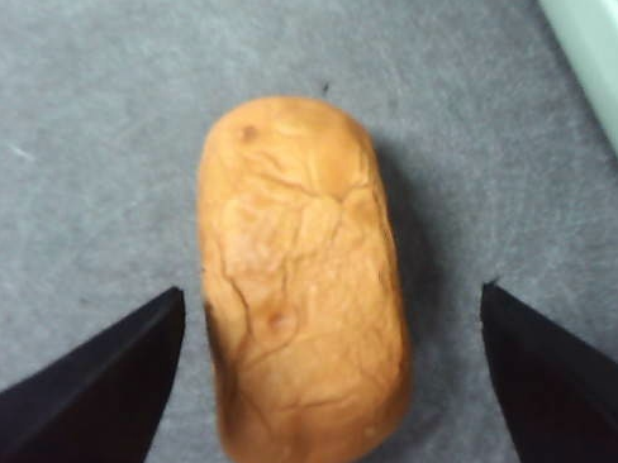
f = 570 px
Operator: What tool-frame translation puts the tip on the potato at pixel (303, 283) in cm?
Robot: 0.7cm to the left, 0.6cm up, 0.1cm back
